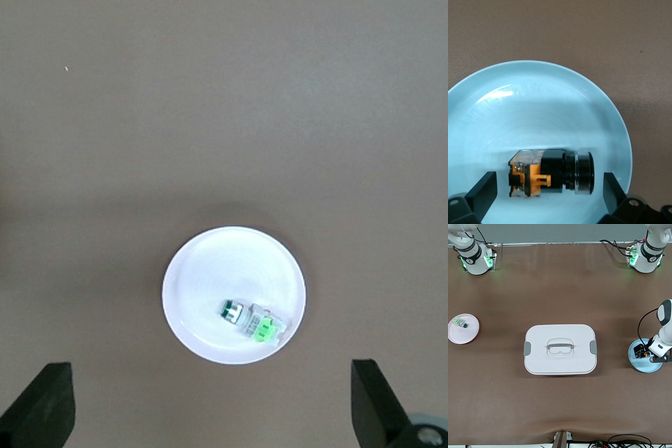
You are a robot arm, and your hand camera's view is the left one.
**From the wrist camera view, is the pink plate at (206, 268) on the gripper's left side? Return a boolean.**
True

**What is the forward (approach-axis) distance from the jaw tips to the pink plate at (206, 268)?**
Measured along the approach axis, the fingertips are short of the pink plate at (206, 268) by 43.5 cm.

